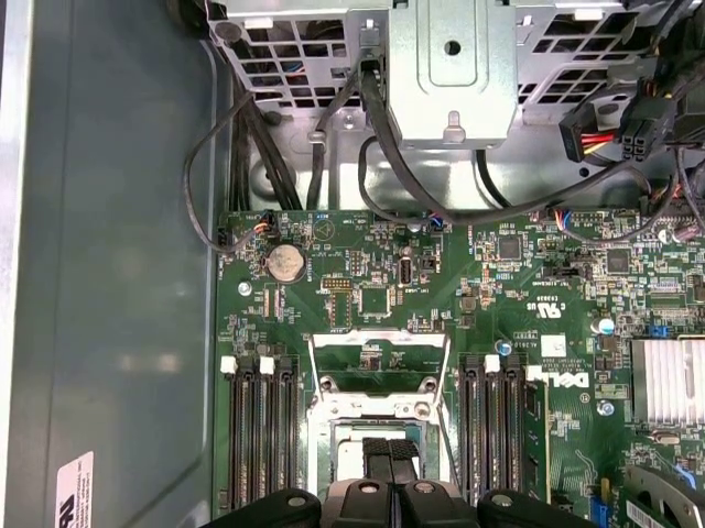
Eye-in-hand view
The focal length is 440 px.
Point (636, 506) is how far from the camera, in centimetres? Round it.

19 centimetres.

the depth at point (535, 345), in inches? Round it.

9 inches.

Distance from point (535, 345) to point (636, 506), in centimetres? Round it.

8 centimetres.

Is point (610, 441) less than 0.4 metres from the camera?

Yes.

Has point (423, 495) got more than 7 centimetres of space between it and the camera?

Yes.

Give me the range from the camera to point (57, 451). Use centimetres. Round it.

12 centimetres.

